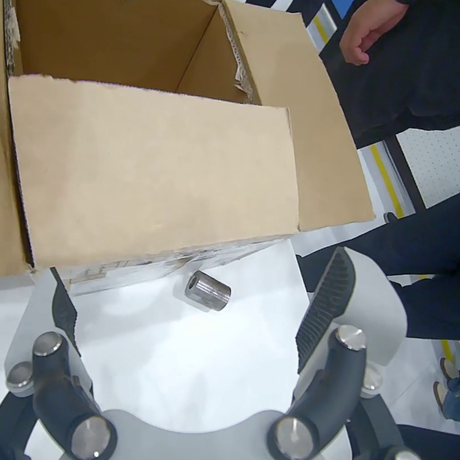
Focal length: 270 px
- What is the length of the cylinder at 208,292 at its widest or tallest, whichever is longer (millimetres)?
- ~56 mm
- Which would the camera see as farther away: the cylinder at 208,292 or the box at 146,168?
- the cylinder
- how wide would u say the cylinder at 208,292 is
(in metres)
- ~0.036 m
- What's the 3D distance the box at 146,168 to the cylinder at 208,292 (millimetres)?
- ~195 mm
